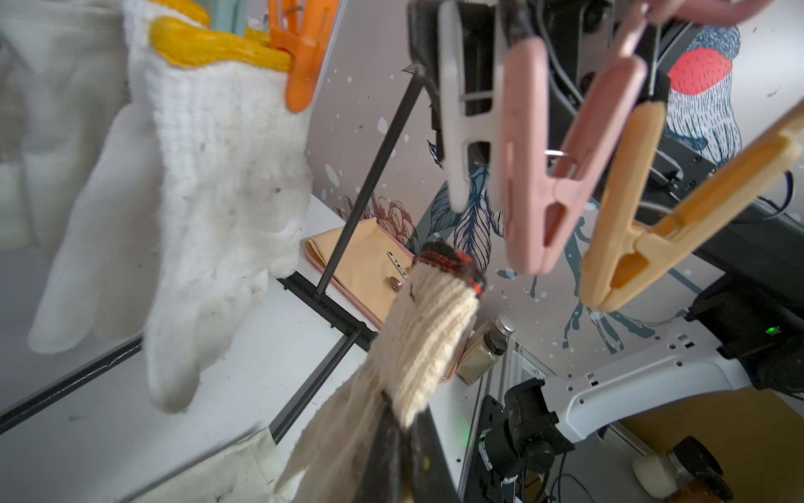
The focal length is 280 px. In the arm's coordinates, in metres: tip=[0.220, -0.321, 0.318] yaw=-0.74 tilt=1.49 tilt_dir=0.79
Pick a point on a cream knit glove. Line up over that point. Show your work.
Cream knit glove: pixel (233, 140)
Going straight down, the gripper lands at: (400, 405)
Gap right in the picture ≈ -0.091 m
Gap up in the picture ≈ 0.064 m
Picture right, in the arm's axes = (cos(yaw), sin(yaw)) = (cos(-0.74), sin(-0.74)) = (0.738, -0.674)
Picture up, in the arm's axes = (-sin(yaw), cos(yaw)) = (0.674, 0.738)
Move = gap right · picture right + gap up · picture up = -0.091 · (0.738, -0.674) + 0.064 · (0.674, 0.738) = (-0.024, 0.109) m
Goal = tip + move = (0.220, -0.321) + (-0.024, 0.109) = (0.196, -0.212) m
Distance to move = √((-0.024)² + 0.109²) = 0.112 m
Already lined up (within 0.02 m)? 0.112 ≥ 0.02, so no
